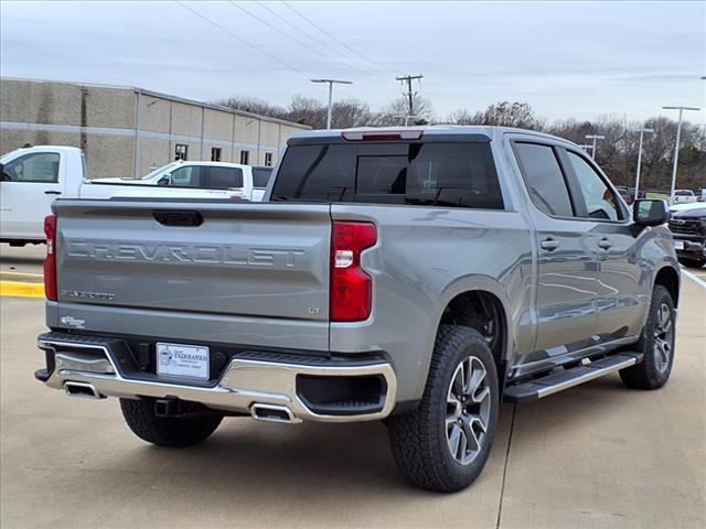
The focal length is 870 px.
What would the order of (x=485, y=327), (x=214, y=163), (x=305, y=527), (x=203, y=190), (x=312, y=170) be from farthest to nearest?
(x=214, y=163), (x=203, y=190), (x=312, y=170), (x=485, y=327), (x=305, y=527)

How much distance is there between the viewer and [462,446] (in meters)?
4.55

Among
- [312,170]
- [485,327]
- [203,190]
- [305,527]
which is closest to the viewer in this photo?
[305,527]

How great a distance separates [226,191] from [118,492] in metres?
12.6

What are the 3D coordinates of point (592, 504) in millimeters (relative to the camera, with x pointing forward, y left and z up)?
(4445, -1233, -1233)

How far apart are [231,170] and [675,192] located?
180 ft

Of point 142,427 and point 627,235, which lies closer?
point 142,427

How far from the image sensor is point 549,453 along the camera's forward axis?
530cm

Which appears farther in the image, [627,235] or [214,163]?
[214,163]

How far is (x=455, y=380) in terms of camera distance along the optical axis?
4.48 metres

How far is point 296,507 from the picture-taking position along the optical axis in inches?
174

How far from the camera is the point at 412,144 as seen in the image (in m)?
5.63

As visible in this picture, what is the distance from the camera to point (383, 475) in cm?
487

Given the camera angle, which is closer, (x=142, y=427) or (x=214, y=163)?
(x=142, y=427)

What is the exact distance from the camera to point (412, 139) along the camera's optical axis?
5.58 meters

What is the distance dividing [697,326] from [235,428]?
6.64 meters

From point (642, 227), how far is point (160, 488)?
4.04 m

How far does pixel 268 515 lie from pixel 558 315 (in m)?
2.31

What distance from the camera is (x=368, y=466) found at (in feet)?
16.5

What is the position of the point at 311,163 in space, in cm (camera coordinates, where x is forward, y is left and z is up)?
(602, 29, 70)

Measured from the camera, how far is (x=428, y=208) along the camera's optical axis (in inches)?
171

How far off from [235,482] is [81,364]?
43.3 inches

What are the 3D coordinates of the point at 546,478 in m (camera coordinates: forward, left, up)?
(4.83, -1.08, -1.20)
